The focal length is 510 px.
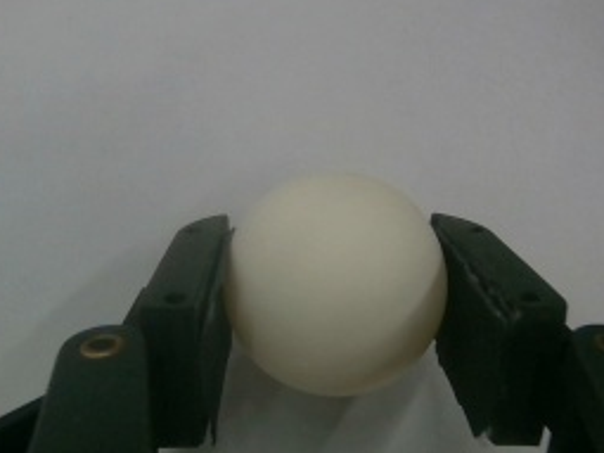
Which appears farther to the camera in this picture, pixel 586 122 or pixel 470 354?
pixel 586 122

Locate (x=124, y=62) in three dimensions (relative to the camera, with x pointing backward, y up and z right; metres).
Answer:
(-0.144, 0.047, -0.051)

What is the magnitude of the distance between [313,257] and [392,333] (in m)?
0.014

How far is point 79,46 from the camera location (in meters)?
0.144

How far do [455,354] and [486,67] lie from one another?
124 millimetres

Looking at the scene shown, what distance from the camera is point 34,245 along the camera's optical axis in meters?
0.112

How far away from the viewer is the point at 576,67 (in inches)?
7.00

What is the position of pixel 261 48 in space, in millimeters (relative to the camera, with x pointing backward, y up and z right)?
(-156, 54, -12)

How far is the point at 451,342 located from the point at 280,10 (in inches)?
5.10

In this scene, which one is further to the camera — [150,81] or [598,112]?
[598,112]

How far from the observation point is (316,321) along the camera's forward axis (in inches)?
2.61

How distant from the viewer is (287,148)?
0.138 m

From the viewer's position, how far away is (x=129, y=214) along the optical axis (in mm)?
120

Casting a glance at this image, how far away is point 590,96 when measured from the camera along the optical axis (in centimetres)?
17.1

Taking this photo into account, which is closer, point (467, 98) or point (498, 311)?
point (498, 311)

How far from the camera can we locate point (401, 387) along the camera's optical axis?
0.363 ft

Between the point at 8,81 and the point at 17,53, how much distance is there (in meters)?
0.011

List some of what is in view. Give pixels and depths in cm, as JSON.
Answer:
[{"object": "white ball", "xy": [335, 283], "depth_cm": 6.7}]
